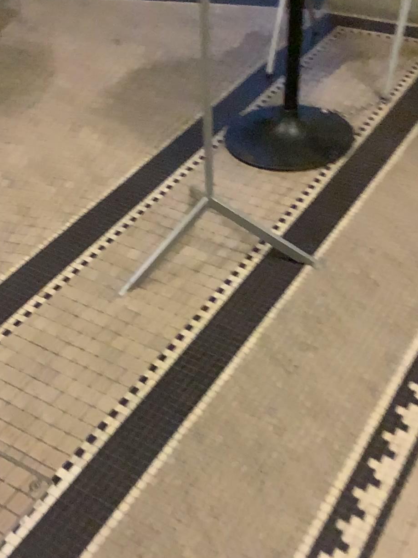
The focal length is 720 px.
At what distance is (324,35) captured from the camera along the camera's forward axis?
3159 millimetres

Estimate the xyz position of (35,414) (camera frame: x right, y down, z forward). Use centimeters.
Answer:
(-39, 30, 160)

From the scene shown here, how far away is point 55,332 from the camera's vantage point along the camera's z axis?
5.91ft

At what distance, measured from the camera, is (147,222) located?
2.15m

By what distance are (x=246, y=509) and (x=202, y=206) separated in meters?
1.03

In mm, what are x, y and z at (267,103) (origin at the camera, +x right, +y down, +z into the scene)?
(213, -644, 2703)

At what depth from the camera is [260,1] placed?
3542 mm

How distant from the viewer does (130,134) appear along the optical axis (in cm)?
258

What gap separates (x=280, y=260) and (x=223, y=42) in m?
1.55

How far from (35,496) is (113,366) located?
38 centimetres

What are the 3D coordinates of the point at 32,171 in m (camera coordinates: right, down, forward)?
(-0.59, -0.36, 2.40)

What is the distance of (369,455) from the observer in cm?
149

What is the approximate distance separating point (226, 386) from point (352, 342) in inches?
13.1

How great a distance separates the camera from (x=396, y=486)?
4.70ft

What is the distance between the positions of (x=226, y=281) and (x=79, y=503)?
0.74 metres

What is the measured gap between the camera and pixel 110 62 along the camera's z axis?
3.07 m

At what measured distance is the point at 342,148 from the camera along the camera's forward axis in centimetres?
243
